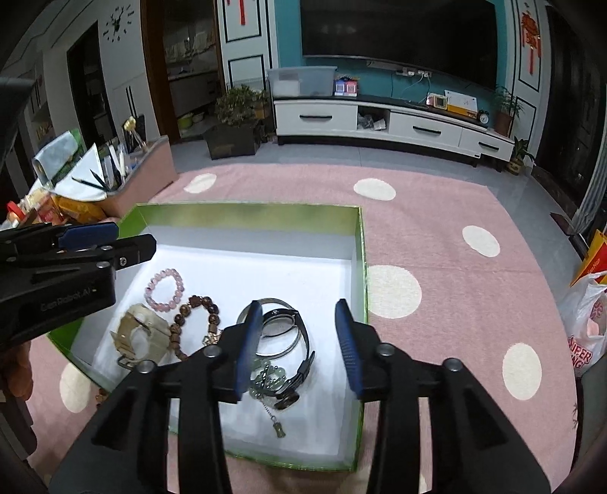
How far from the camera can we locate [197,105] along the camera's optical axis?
8.912 ft

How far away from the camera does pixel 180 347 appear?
18.7cm

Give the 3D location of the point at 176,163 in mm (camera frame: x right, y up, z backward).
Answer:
(-1051, 707, -1696)

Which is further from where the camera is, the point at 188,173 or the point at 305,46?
the point at 305,46

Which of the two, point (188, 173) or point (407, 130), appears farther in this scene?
point (407, 130)

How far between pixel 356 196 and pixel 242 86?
1743 millimetres

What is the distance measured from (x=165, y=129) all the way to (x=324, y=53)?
1.857 meters

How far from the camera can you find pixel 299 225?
0.232 meters

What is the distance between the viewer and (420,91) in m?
1.410

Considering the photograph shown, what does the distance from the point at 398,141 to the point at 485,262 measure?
5.160 ft

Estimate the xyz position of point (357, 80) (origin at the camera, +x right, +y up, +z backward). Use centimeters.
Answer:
(42.3, 123.5, -138.1)

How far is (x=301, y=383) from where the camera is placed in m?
0.153

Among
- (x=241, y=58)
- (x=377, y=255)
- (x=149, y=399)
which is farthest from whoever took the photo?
(x=241, y=58)

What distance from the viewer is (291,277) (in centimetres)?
24.5

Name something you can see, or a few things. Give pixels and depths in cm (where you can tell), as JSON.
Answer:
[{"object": "black watch", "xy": [303, 367], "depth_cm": 15.3}, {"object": "silver bangle", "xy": [292, 347]}, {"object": "chain", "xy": [266, 376]}, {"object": "pink spotted rug", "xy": [436, 236], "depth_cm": 28.2}, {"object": "green box", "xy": [359, 262]}, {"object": "cream watch", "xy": [140, 338], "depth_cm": 19.0}]

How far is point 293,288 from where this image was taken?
0.235 m

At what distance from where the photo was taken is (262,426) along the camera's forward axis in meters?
0.139

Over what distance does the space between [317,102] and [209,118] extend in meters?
2.333
